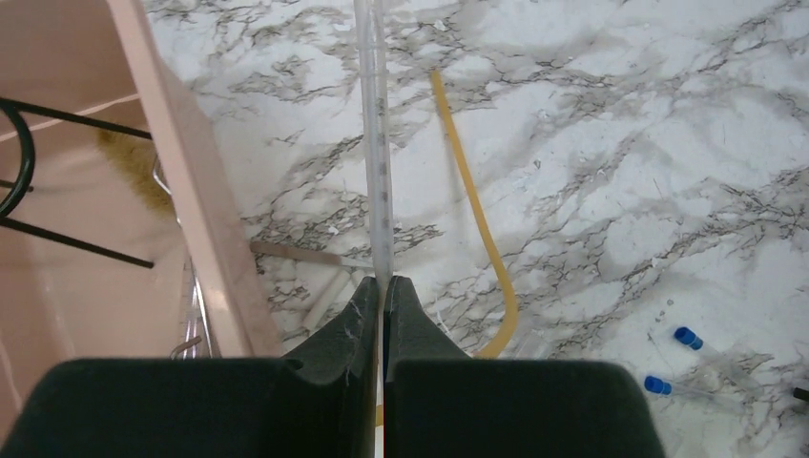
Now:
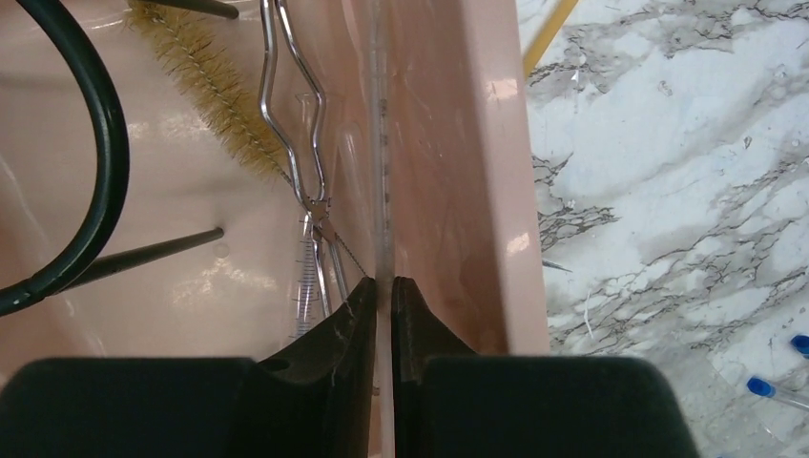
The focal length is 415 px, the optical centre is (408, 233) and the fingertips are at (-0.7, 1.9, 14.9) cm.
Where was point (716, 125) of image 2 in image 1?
[503, 155]
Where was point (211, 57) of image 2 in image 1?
[138, 156]
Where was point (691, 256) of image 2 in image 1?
[523, 258]
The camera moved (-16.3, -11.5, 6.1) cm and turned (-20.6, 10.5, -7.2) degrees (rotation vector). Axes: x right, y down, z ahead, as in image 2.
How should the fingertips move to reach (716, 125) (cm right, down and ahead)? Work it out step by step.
In image 1: (503, 155)
Lens distortion: small
With the camera's turn undone = (503, 155) rotated by (20.6, -10.5, 7.2) degrees = (453, -4)
Shift in x = 453 − 716 = -263 px
Pixels from centre = 453 − 408 = 45 px
Depth = (focal length × move right − pixels from centre × move ahead) / shift = (415 × (-16.3) − 45 × 6.1) / (-263) = (-6764.5 − 274.5) / (-263) = -7039 / (-263) = 26.8 cm
Right of the camera ≈ 20.3 cm
Down from the camera ≈ -7.1 cm
Offset = (right, down, depth) − fingertips = (20.3, -7.1, 26.8) − (-0.7, 1.9, 14.9) = (21.0, -9.0, 11.9) cm
Between the fingers? no
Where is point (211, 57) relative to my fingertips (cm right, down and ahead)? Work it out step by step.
In image 1: (138, 156)
Lens distortion: small
With the camera's turn undone = (138, 156) rotated by (20.6, -10.5, 7.2) degrees = (-27, -104)
Shift in x = -27 − 211 = -238 px
Pixels from centre = -27 − 408 = -435 px
Depth = (focal length × move right − pixels from centre × move ahead) / shift = (415 × (-16.3) − (-435) × 6.1) / (-238) = (-6764.5 − (-2653.5)) / (-238) = -4111 / (-238) = 17.3 cm
Right of the camera = (x − centre x) × depth / focal length = (211 − 408) × 17.3 / 415 = -8.2 cm
Down from the camera = (y − centre y) × depth / focal length = (57 − 233) × 17.3 / 415 = -7.3 cm
Offset = (right, down, depth) − fingertips = (-8.2, -7.3, 17.3) − (-0.7, 1.9, 14.9) = (-7.5, -9.2, 2.4) cm
Between the fingers? no
